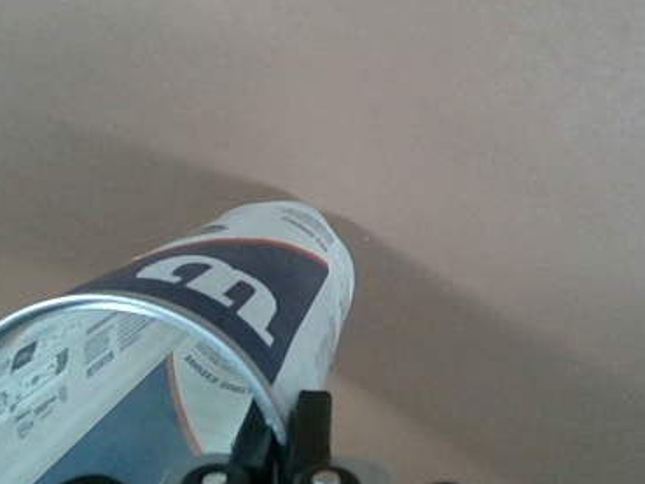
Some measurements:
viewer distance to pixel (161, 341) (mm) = 233
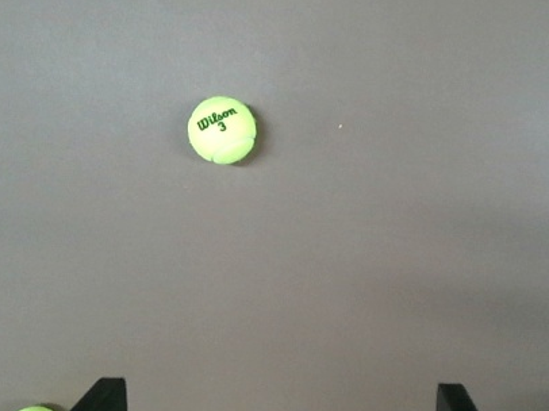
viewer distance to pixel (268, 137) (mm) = 578
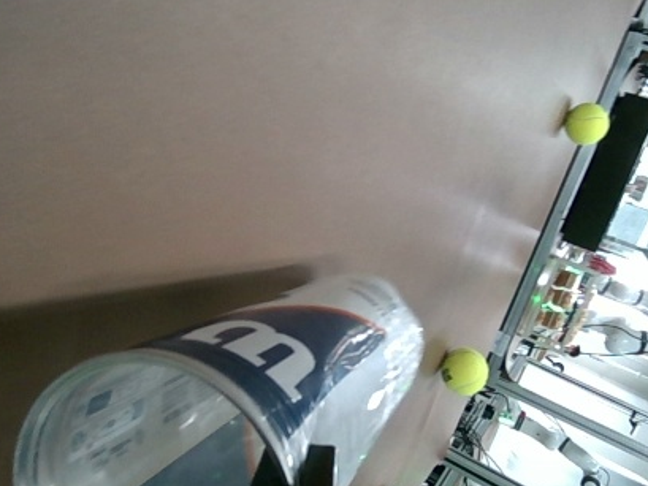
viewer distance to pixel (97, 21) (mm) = 152
